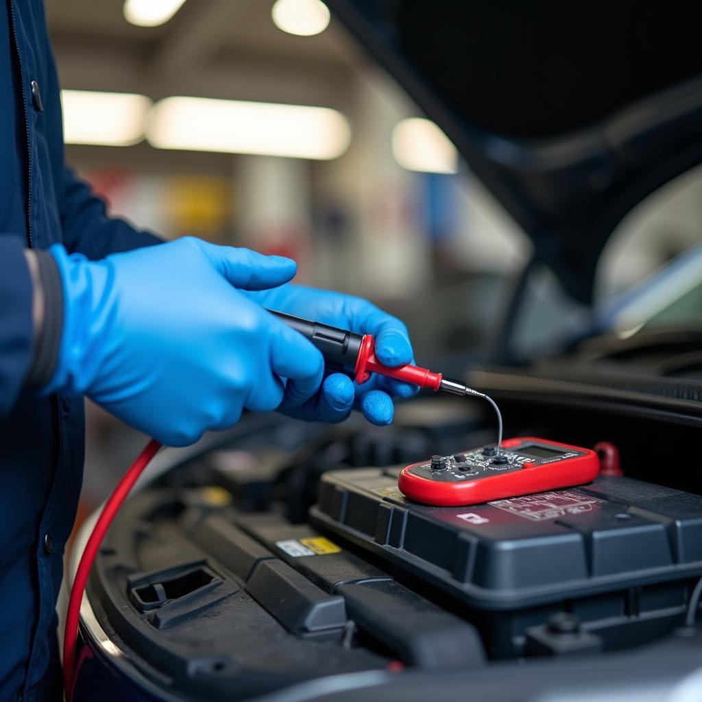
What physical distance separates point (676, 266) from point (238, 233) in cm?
784

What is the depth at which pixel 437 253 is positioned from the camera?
8.44 m

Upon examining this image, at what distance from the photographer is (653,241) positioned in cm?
932

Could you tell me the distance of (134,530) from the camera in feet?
3.92

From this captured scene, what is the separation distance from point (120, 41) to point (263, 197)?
9.42ft

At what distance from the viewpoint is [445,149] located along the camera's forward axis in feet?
25.7

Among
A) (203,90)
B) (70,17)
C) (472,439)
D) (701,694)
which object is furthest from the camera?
(203,90)

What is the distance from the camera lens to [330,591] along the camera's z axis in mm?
784

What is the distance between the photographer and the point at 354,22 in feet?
4.26

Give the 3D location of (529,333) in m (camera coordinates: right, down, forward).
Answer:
(0.82, -0.08, 3.30)

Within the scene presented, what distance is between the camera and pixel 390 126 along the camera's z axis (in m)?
7.47

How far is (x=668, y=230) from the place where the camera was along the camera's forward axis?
30.9 ft

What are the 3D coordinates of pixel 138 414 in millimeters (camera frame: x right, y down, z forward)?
(-225, 67, 762)

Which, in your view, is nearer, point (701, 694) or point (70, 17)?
point (701, 694)

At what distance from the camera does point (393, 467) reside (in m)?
1.08

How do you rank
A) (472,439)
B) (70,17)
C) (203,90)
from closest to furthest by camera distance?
(472,439) → (70,17) → (203,90)

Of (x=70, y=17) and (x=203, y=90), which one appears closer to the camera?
(x=70, y=17)

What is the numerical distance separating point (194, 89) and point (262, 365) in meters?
6.50

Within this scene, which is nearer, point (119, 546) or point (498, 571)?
point (498, 571)

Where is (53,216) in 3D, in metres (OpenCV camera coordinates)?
(-0.40, -0.18, 0.97)

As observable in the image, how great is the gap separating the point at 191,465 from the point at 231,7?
4.41 metres

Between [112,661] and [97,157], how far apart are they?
8748 mm

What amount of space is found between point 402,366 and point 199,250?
29 centimetres
